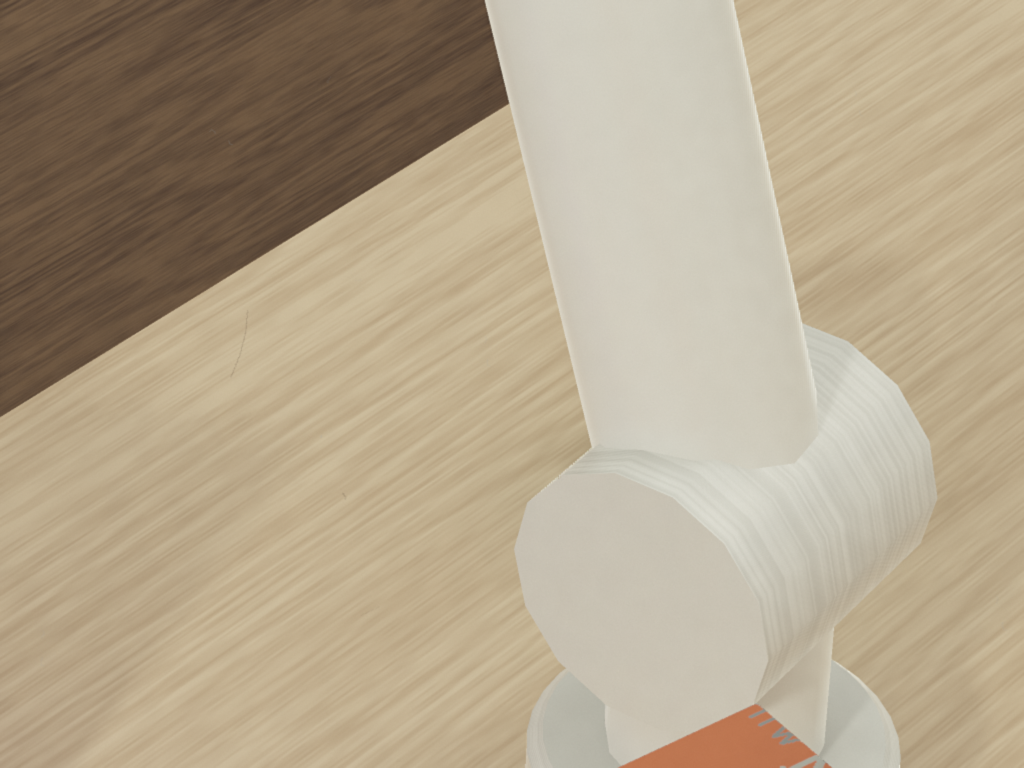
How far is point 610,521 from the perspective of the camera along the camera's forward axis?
1030mm

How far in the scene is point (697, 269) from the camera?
1005mm

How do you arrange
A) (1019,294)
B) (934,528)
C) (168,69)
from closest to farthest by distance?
1. (934,528)
2. (1019,294)
3. (168,69)

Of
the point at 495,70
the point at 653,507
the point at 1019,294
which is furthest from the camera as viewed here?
the point at 495,70

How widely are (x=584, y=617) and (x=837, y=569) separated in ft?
0.204

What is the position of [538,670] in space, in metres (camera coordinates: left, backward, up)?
(-0.007, -1.176, -0.077)

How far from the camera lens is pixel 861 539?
1047 mm

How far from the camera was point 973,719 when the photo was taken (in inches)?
45.81

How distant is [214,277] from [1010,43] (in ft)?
1.465

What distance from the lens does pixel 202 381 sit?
127.9 cm

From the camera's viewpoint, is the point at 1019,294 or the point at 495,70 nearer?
the point at 1019,294

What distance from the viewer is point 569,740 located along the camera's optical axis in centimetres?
109.9

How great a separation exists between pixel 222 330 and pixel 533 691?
188 mm

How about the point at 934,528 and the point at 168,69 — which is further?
the point at 168,69

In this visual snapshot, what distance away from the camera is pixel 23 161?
165.4 cm

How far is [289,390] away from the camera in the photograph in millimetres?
1277

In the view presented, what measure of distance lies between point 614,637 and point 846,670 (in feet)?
0.325

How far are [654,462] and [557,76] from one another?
9.8 cm

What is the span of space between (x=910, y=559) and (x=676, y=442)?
0.211 m

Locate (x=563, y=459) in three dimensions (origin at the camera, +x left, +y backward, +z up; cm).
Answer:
(-1.5, -125.3, -2.2)

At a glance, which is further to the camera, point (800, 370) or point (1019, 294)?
point (1019, 294)

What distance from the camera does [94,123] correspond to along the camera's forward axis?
1678 mm

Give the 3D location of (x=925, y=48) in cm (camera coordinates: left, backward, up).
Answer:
(-13.6, -143.9, 11.0)
